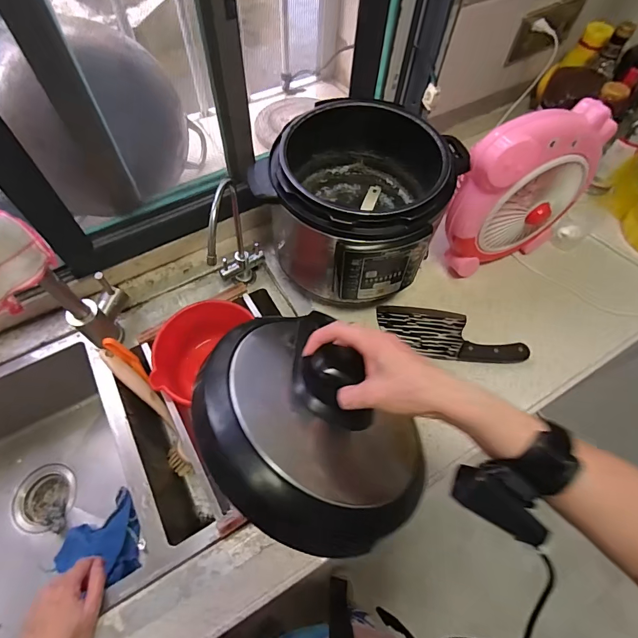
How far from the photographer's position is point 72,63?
44.0cm

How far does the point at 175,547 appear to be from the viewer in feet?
1.710

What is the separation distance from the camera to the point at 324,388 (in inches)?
15.31

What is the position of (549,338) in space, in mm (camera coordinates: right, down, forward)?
(400, 30, 702)

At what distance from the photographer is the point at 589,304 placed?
2.470 ft

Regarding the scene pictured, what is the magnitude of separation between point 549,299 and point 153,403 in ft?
2.427

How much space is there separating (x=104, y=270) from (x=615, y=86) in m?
0.923

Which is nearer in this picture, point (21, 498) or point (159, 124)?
point (159, 124)

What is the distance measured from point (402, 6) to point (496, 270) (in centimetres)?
49.8

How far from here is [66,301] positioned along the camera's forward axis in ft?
1.753

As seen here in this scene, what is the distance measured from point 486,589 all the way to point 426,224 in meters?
1.108

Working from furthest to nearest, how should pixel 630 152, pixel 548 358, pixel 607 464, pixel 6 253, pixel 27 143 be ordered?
pixel 630 152 → pixel 548 358 → pixel 27 143 → pixel 6 253 → pixel 607 464

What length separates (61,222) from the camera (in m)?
0.541

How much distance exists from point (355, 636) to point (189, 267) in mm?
591

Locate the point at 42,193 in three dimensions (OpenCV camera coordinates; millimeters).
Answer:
(-377, -172, 496)

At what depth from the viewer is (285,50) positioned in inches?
35.17

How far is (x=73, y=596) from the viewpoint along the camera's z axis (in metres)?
0.465

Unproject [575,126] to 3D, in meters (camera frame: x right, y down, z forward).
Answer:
(0.347, -0.263, 0.526)

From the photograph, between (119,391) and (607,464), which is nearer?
(607,464)

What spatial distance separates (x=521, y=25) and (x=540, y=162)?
1.375 ft

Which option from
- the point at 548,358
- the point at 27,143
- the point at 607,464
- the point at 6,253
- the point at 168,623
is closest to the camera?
the point at 607,464

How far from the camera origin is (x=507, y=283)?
756 millimetres

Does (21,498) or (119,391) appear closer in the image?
(119,391)
